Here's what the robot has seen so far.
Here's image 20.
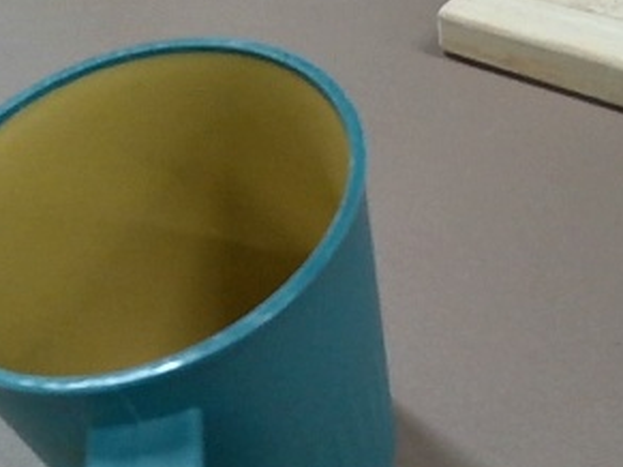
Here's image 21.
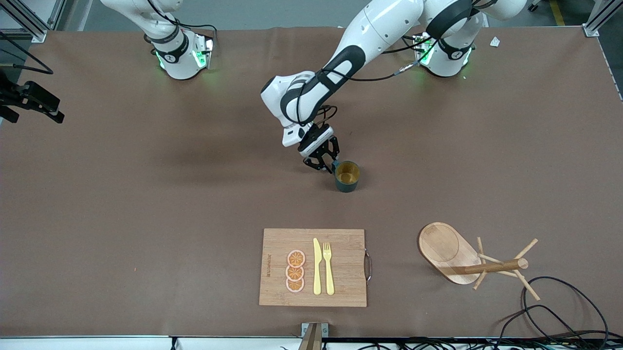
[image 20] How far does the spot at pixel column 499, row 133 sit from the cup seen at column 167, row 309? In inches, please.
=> 5.2
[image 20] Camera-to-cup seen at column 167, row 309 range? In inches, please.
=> 8.4
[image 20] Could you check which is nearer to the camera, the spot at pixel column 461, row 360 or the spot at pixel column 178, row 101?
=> spot at pixel column 178, row 101
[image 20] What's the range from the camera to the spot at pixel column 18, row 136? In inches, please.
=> 6.6
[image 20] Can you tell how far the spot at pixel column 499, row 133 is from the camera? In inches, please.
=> 11.2
